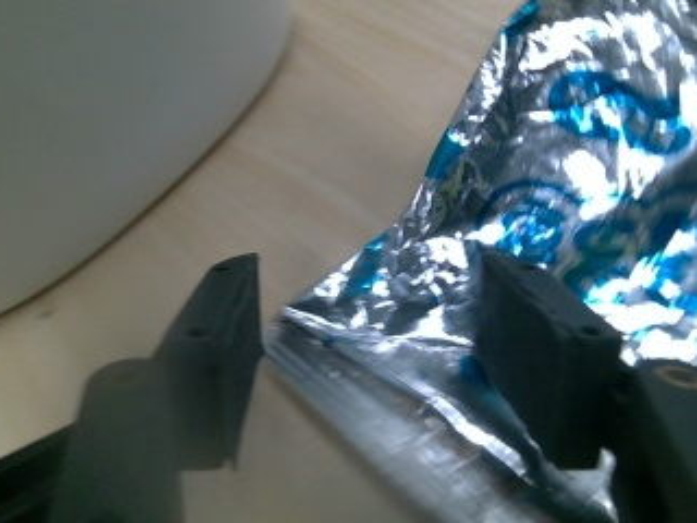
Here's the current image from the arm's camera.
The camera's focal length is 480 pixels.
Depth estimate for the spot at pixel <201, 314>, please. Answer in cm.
7.6 cm.
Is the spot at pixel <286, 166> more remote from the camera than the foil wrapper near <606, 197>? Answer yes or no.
Yes.
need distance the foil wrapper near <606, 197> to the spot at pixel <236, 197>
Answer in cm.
9.8 cm.
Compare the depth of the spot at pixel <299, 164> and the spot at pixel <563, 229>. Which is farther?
The spot at pixel <299, 164>.
